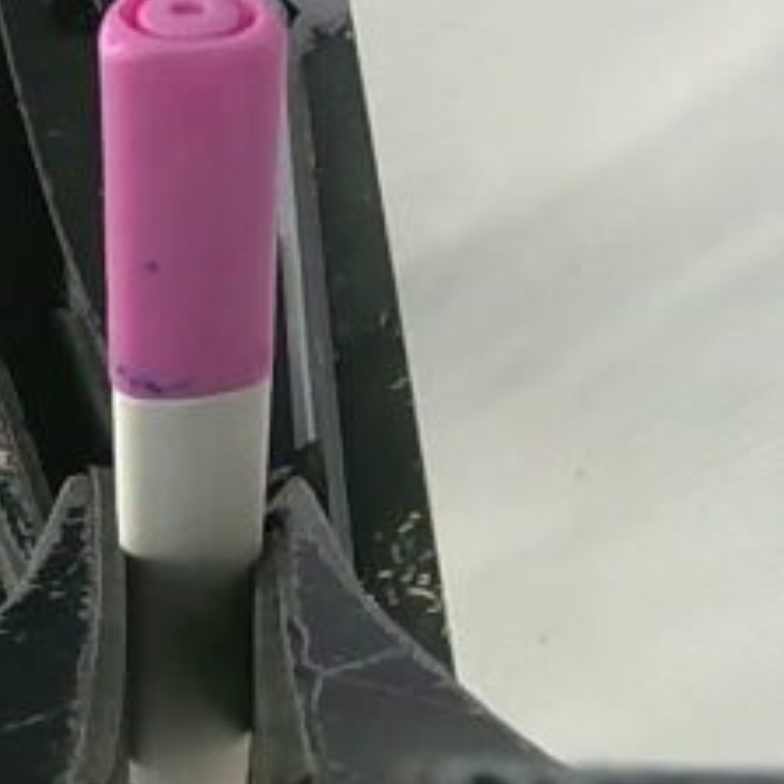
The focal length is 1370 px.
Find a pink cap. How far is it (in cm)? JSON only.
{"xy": [190, 47], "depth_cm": 8.7}
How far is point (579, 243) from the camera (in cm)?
52.0
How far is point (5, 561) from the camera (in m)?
0.16
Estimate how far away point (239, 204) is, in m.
0.09
